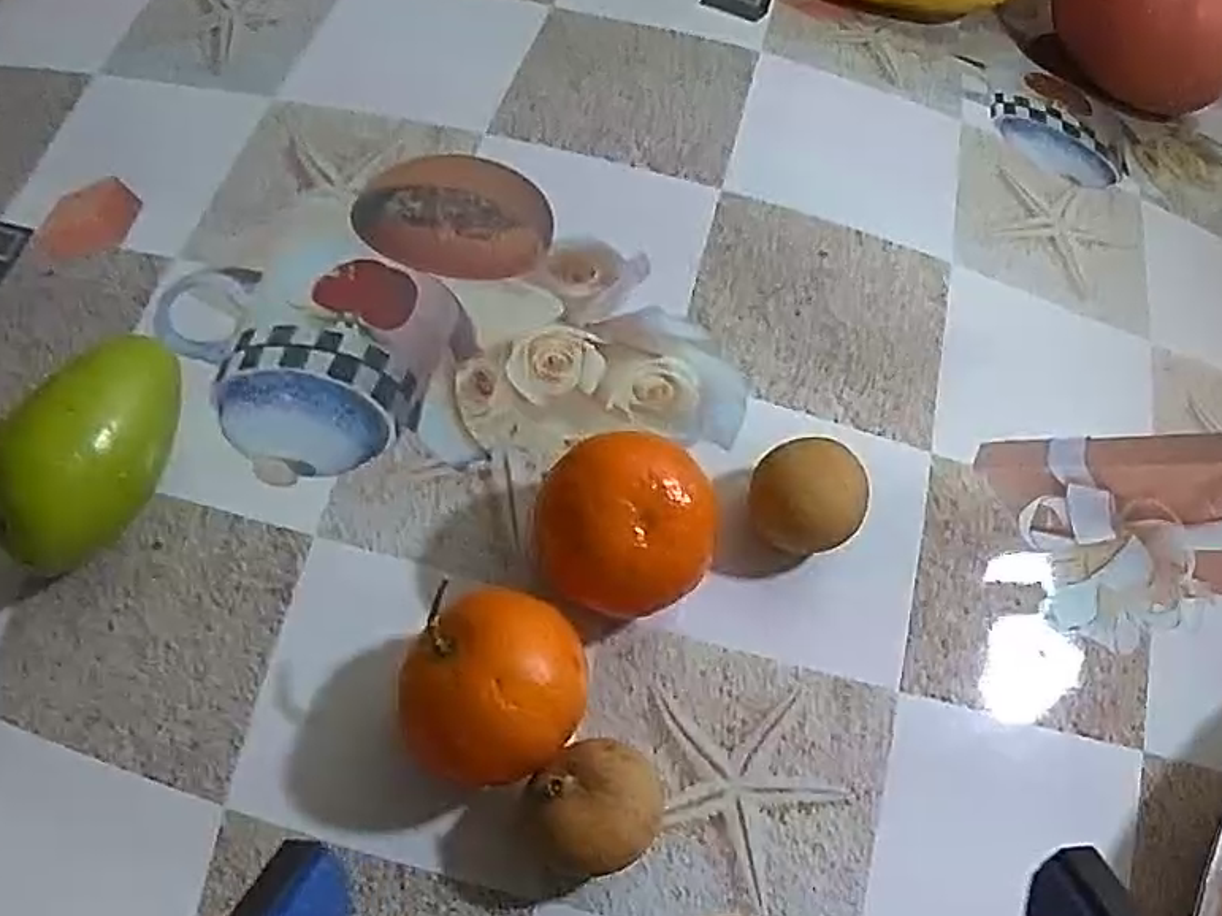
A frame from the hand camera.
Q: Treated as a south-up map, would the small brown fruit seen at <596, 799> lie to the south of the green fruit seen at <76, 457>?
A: no
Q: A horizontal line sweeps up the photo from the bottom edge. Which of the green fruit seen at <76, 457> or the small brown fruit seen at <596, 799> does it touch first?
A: the small brown fruit
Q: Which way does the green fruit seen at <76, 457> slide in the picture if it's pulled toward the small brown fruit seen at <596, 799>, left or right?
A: right
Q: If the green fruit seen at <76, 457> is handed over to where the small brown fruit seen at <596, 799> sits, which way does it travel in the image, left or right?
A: right
